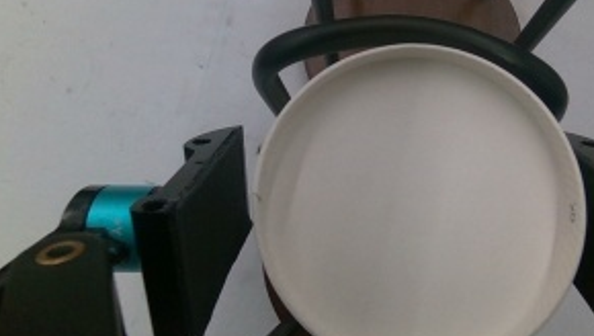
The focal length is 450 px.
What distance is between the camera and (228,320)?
211 mm

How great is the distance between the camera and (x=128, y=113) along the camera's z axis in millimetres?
239

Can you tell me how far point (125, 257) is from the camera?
82 mm

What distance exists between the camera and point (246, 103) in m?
0.230

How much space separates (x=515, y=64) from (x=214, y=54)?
0.192 m

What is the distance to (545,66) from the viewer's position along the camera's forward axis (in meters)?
0.071

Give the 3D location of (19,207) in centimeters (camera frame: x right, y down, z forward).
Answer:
(-13.7, 2.0, 23.9)

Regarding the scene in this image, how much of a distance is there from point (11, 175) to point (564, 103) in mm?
256

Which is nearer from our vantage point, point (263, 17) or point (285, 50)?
point (285, 50)

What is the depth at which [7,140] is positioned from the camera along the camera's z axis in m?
0.248

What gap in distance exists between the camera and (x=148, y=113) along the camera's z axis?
237mm

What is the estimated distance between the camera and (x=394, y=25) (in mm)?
74

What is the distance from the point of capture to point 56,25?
0.845 ft

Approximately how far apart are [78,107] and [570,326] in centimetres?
26.1

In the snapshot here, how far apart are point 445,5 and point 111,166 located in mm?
186

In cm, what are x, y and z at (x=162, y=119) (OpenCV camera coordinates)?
(-6.7, -2.5, 23.5)

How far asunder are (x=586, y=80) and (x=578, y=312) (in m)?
0.111

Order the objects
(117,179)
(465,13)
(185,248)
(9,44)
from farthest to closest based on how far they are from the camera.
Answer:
(9,44)
(117,179)
(465,13)
(185,248)

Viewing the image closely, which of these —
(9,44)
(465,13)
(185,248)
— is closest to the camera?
(185,248)

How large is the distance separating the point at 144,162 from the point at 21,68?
9.1cm

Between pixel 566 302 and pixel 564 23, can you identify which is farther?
pixel 564 23

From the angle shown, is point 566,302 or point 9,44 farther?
point 9,44

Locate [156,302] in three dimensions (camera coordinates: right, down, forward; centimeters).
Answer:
(-2.3, 2.2, 7.8)
